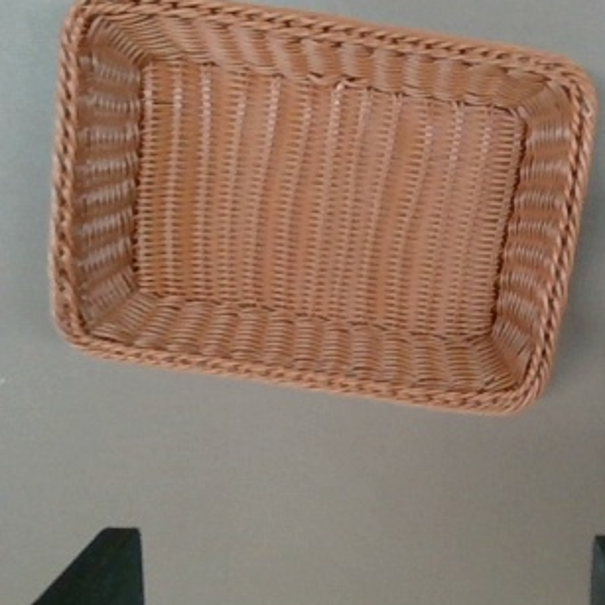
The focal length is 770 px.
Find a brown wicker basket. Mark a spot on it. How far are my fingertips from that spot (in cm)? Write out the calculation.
Where the fingertips would meet: pixel (368, 577), depth: about 16.4 cm
Brown wicker basket: pixel (306, 200), depth: about 56.1 cm
Forward = object depth - fingertip depth = 56.1 - 16.4 = 39.7 cm
Right of the fingertips: about -7.0 cm
Down from the fingertips: about -12.7 cm
Total distance = sqrt(forward^2 + right^2 + down^2) = sqrt(39.7^2 + (-7.0)^2 + (-12.7)^2) = 42.3 cm
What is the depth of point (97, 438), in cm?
60.4
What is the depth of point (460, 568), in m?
0.63
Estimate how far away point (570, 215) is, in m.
0.51
